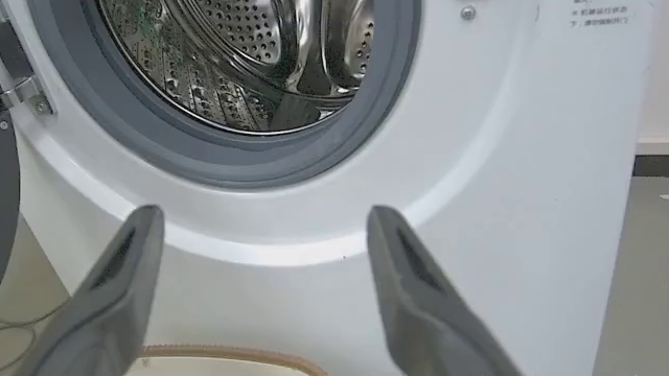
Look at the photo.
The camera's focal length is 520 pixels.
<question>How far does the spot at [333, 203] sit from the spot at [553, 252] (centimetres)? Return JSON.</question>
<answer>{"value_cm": 18.0}</answer>
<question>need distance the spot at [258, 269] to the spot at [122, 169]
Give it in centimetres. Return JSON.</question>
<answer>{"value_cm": 18.1}</answer>
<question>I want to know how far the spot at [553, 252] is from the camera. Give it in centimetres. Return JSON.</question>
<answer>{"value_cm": 42.9}</answer>
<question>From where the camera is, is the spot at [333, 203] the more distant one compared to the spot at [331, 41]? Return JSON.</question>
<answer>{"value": false}</answer>
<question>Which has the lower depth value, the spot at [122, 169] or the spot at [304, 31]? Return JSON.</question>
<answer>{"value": "spot at [122, 169]"}</answer>
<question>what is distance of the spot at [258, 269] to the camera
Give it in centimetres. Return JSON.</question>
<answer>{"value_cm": 53.0}</answer>
